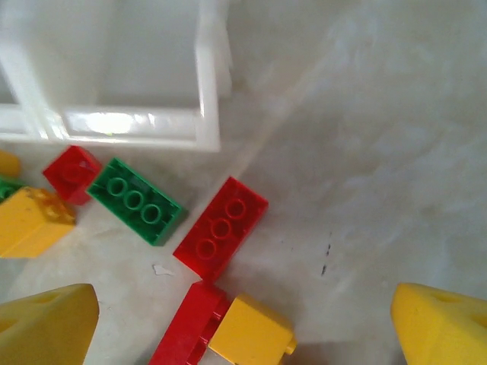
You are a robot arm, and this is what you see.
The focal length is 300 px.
**Question:** If a divider is placed between the green brick at (x=135, y=201) and the long red brick at (x=221, y=229), on which side of it in the image does the long red brick at (x=221, y=229) end up, right or left?
**Answer:** right

**Question:** If the green brick at (x=135, y=201) and the long red brick at (x=221, y=229) exchange spots in this image, where does the green brick at (x=135, y=201) sit relative to the long red brick at (x=221, y=229), right or left?
**Answer:** right

